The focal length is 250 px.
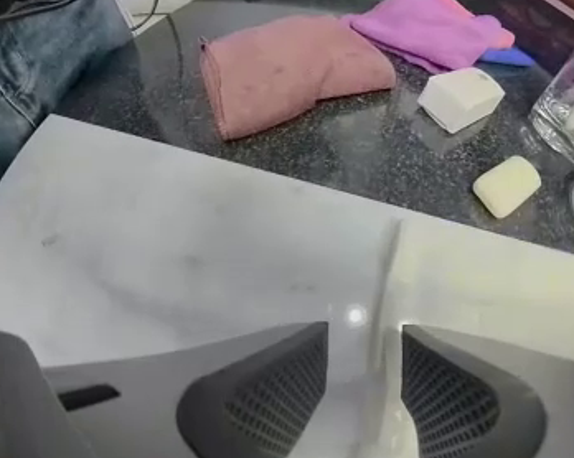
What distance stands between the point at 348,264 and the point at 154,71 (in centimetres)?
26.5

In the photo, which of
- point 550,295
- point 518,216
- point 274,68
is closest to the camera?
point 550,295

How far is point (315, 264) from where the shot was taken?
0.425ft

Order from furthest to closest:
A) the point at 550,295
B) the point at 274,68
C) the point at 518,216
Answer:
1. the point at 274,68
2. the point at 518,216
3. the point at 550,295

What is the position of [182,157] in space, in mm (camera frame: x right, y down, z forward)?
(-74, -47, 170)

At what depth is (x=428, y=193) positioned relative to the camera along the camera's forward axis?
0.136 meters

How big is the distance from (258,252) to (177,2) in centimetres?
75.0

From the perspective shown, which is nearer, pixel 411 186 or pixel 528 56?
pixel 411 186

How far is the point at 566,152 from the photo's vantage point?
123mm

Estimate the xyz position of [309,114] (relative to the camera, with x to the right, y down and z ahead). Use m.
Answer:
(0.013, -0.085, 0.173)

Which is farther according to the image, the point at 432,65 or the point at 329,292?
the point at 432,65

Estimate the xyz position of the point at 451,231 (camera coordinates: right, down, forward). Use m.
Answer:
(0.095, 0.004, 0.124)

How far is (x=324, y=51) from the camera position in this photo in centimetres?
17.3

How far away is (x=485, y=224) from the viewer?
0.399ft

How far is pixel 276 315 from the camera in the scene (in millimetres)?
123

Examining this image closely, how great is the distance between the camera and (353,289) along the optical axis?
122mm

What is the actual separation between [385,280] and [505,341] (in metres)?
0.082

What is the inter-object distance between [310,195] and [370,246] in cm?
4.6

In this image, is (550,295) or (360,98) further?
(360,98)

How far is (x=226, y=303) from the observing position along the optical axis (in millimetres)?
128

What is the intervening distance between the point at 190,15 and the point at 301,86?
0.277m

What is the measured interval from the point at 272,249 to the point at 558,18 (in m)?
0.432

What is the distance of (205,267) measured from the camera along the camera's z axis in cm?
13.7
